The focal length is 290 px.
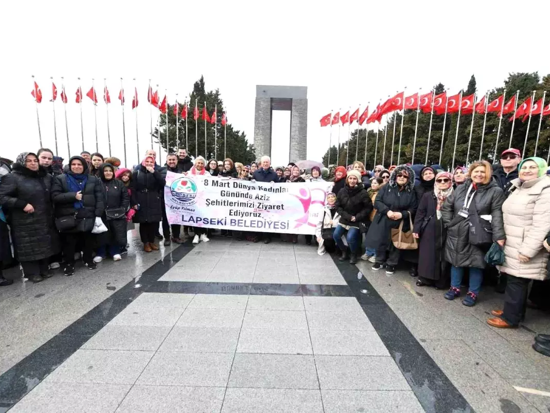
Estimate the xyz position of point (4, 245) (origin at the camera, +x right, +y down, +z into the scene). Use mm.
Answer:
(-3590, 514, 3908)

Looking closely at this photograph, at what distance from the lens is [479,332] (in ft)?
9.48

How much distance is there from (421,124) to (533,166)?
142 ft

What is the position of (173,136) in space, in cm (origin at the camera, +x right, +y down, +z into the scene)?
(-1163, -800, 3326)

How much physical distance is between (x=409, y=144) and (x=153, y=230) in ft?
130

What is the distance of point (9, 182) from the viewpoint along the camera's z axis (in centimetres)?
381

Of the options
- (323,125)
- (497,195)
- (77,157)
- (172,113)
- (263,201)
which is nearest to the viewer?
(497,195)

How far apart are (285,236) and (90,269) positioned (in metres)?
3.98

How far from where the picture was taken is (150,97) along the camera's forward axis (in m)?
19.1

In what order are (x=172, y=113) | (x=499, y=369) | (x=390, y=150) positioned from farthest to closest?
(x=390, y=150) → (x=172, y=113) → (x=499, y=369)

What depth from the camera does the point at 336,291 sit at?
393 centimetres

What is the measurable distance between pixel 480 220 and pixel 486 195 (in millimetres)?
293

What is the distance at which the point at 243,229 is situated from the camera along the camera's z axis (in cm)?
640

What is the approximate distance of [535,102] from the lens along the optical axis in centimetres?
2416

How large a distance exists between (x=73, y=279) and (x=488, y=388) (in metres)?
4.99

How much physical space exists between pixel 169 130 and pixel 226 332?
33.4m

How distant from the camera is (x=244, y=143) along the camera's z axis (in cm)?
5697

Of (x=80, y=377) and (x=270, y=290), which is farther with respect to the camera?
(x=270, y=290)

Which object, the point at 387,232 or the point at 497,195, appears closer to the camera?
the point at 497,195

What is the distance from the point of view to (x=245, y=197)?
6.33 meters

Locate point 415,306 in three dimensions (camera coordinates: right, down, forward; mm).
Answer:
(1721, 1220, 3485)

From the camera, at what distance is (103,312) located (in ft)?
10.5

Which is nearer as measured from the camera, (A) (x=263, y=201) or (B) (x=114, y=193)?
(B) (x=114, y=193)
